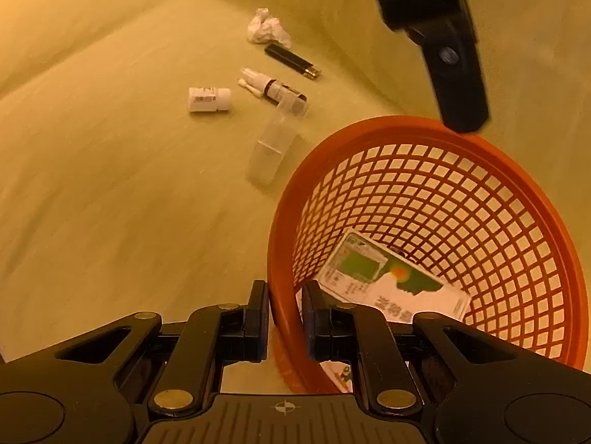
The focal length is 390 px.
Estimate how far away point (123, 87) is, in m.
0.422
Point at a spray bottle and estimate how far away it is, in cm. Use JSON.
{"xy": [270, 88], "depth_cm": 44.3}
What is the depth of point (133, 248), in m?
0.322
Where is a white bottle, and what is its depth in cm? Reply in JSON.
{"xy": [209, 98], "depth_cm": 40.3}
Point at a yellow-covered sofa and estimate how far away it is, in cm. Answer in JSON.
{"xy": [57, 151], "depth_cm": 35.8}
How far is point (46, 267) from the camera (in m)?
0.296
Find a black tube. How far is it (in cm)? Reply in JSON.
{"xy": [290, 60], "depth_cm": 48.9}
